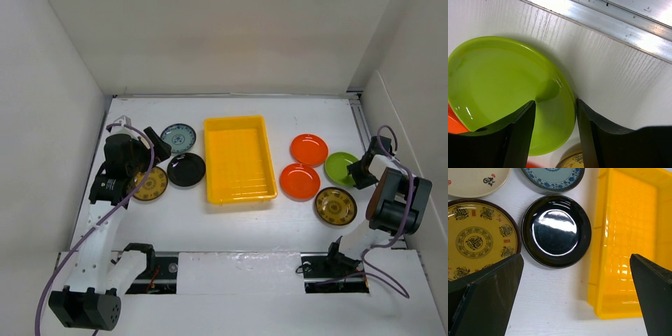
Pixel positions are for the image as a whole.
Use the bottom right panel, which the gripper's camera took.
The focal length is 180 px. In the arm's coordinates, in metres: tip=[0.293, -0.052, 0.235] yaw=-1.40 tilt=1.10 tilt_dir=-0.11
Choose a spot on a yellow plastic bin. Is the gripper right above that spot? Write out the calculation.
Yellow plastic bin: pixel (637, 211)
Spot straight below the gripper: (524, 261)
Offset right in the picture ≈ 0.293 m
Offset up in the picture ≈ 0.134 m
Picture right, in the arm's axes = (cos(yaw), sin(yaw)) = (cos(-1.40), sin(-1.40)) = (0.170, -0.985)
Picture up, in the arm's axes = (-sin(yaw), cos(yaw)) = (0.985, 0.170)
Move = offset right × picture right + offset up × picture up = 0.293 × (0.170, -0.985) + 0.134 × (0.985, 0.170) = (0.182, -0.266) m
New position = tip + move = (0.293, -0.052) + (0.182, -0.266) = (0.475, -0.318) m
Distance to move = √(0.182² + (-0.266)²) = 0.322 m
Lined up (within 0.02 m)? 0.322 ≥ 0.02, so no
